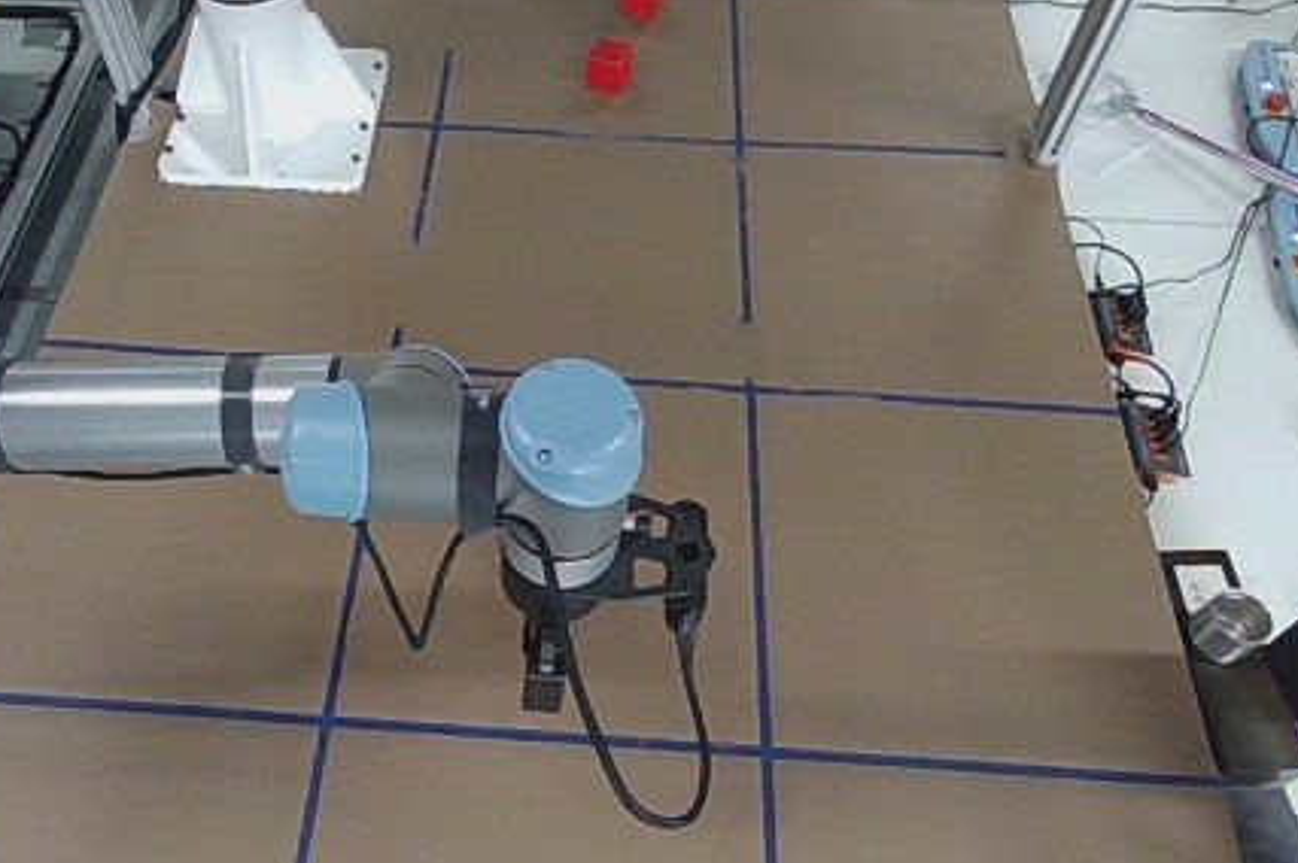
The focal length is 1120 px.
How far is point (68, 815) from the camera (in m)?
0.98
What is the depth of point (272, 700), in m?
1.03
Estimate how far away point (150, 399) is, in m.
0.72
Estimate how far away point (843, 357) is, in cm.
126.8
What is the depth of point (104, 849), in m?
0.96
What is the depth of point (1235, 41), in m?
1.76
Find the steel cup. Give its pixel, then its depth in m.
(1229, 627), 1.089 m
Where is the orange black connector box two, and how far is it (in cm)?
(1150, 417), 129.5 cm
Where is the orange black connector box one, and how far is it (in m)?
(1120, 311), 1.385 m
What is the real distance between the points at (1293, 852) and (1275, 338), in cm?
67.1
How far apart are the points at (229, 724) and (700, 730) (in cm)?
42.9
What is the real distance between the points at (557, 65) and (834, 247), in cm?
47.8
